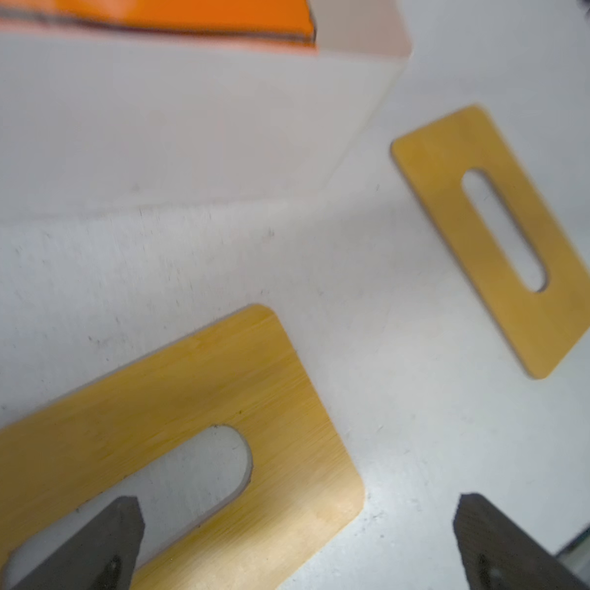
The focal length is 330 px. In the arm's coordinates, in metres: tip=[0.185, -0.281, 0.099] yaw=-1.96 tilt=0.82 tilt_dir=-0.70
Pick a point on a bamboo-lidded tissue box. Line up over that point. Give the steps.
Bamboo-lidded tissue box: pixel (49, 107)
Going straight down, the gripper lands at: (234, 470)
Offset right in the image: about -0.084 m
Offset up in the image: about 0.122 m
Image right, in the arm's axes = (cos(yaw), sin(yaw)) = (cos(-1.96), sin(-1.96)) = (-0.379, -0.925)
Image up, in the arm's axes = (-sin(yaw), cos(yaw)) = (0.925, -0.379)
Move = offset right * image right + offset up * image up = -0.084 * (-0.379, -0.925) + 0.122 * (0.925, -0.379) = (0.145, 0.031) m
Goal = tip + move = (0.185, -0.281) + (0.145, 0.031) = (0.330, -0.250) m
Distance to move = sqrt(0.145^2 + 0.031^2) = 0.148 m
Lined up before the move (within 0.02 m)? 0.148 >= 0.02, so no
